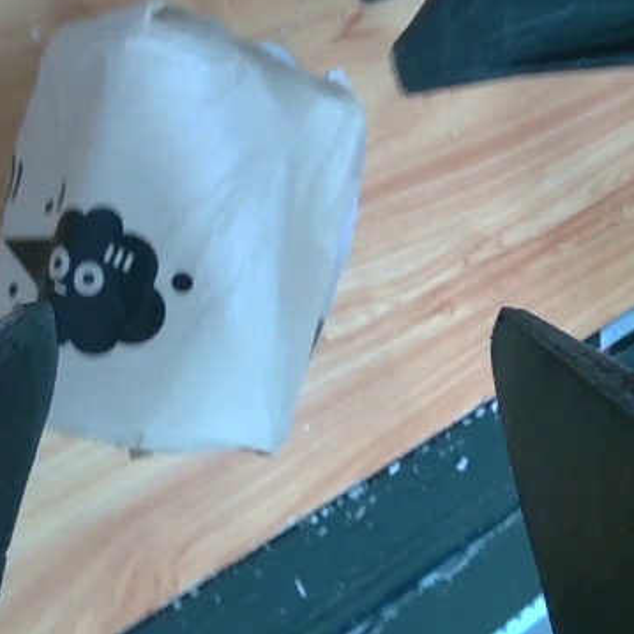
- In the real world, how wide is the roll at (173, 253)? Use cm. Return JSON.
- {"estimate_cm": 10.9}
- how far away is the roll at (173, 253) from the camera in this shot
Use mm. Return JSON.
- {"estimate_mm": 205}
